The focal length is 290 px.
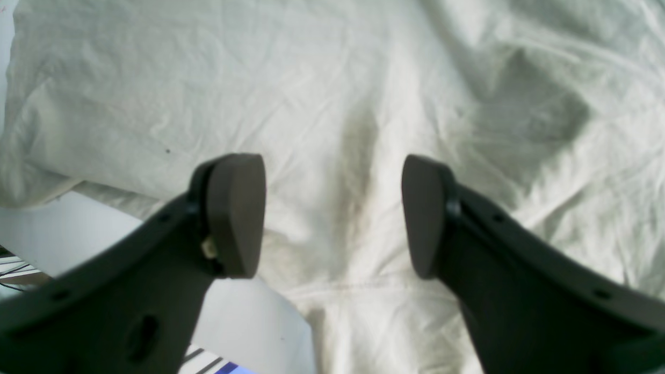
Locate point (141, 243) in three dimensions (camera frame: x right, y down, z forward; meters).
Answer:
(-0.043, 0.013, 0.066)

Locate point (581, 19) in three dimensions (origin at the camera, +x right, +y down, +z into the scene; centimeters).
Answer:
(13.9, -9.4, 16.4)

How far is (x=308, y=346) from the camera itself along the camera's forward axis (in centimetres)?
21.5

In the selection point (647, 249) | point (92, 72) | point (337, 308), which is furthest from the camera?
point (92, 72)

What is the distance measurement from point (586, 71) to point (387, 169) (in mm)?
121

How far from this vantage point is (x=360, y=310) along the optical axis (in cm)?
20.2

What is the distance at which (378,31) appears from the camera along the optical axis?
0.665ft

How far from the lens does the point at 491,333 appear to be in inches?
2.78

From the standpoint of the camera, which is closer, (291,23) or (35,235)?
(291,23)

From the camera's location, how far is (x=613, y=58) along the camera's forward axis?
15.8 cm

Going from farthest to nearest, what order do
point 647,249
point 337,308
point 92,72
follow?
point 92,72 > point 337,308 > point 647,249

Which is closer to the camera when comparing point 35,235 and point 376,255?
point 376,255

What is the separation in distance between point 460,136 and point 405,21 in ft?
0.282

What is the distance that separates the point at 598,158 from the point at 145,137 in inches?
13.28

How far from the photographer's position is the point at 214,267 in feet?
0.289

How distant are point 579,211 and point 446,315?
0.095m

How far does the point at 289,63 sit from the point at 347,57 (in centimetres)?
4.7

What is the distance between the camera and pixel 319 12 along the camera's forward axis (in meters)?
0.215

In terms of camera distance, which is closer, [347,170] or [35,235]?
[347,170]

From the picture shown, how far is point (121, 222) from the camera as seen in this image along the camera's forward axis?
29.4 centimetres

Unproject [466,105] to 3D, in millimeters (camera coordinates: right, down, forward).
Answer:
(83, -51, 184)

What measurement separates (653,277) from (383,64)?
19.1 centimetres

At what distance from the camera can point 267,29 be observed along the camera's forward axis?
0.233m
